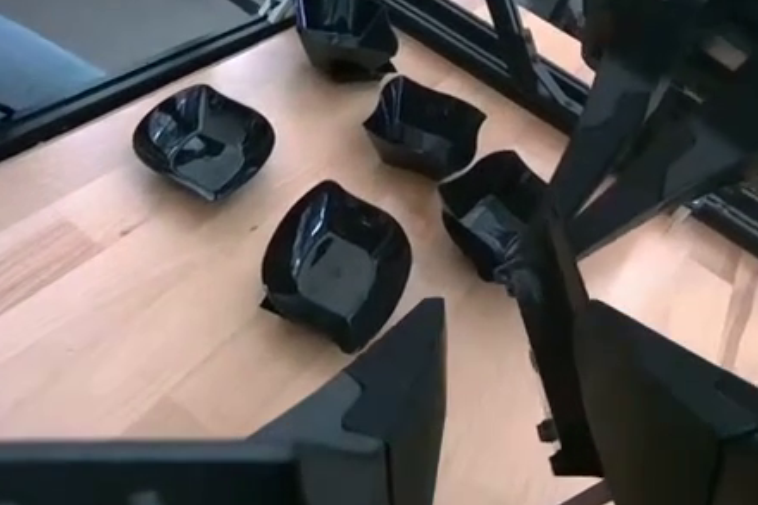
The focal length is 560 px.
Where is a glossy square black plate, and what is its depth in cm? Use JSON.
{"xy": [422, 124], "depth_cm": 54.9}
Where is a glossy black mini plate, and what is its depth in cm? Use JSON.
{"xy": [338, 259], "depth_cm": 39.9}
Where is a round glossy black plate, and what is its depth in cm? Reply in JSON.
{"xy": [345, 35], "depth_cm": 58.7}
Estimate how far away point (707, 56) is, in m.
0.16
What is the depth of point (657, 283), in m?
0.55
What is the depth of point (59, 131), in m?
0.43
